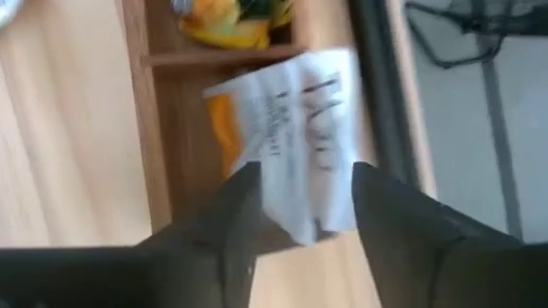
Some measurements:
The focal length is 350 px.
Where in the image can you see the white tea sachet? (297,126)
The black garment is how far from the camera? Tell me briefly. I can't answer that: there isn't a black garment in the photo.
